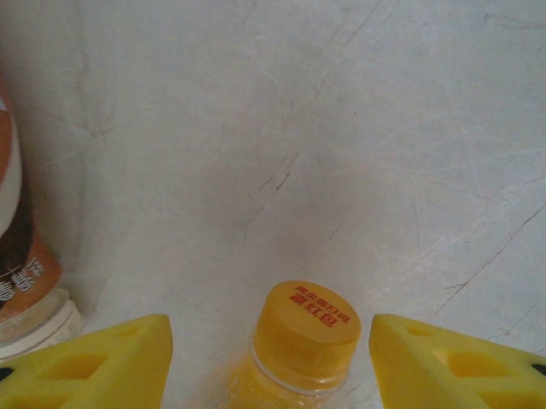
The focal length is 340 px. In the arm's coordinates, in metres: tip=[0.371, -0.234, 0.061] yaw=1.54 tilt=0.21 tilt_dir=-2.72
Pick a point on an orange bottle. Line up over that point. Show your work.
Orange bottle: pixel (309, 322)
Going straight down, the gripper lands at: (271, 332)
Error right in the picture ≈ 0.010 m
Error up in the picture ≈ 0.002 m
Picture right, in the arm's axes = (cos(yaw), sin(yaw)) = (cos(1.54), sin(1.54)) = (0.031, 1.000)
Picture up, in the arm's axes = (-sin(yaw), cos(yaw)) = (-1.000, 0.031)
Move = error right × picture right + error up × picture up = 0.010 × (0.031, 1.000) + 0.002 × (-1.000, 0.031) = (-0.002, 0.010) m
Target = tip + move = (0.371, -0.234) + (-0.002, 0.010) = (0.369, -0.224) m
Distance to move = √((-0.002)² + 0.010²) = 0.010 m
Lined up to begin with (within 0.02 m)? 0.010 < 0.02, so yes
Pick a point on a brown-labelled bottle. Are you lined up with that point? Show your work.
Brown-labelled bottle: pixel (21, 256)
Going straight down, the gripper lands at: (271, 332)
Error right in the picture ≈ -0.086 m
Error up in the picture ≈ 0.013 m
Picture right, in the arm's axes = (cos(yaw), sin(yaw)) = (cos(1.54), sin(1.54)) = (0.031, 1.000)
Picture up, in the arm's axes = (-sin(yaw), cos(yaw)) = (-1.000, 0.031)
Move = error right × picture right + error up × picture up = -0.086 × (0.031, 1.000) + 0.013 × (-1.000, 0.031) = (-0.016, -0.086) m
Target = tip + move = (0.371, -0.234) + (-0.016, -0.086) = (0.355, -0.320) m
Distance to move = √((-0.016)² + (-0.086)²) = 0.087 m
Lined up (within 0.02 m)? 0.087 ≥ 0.02, so no
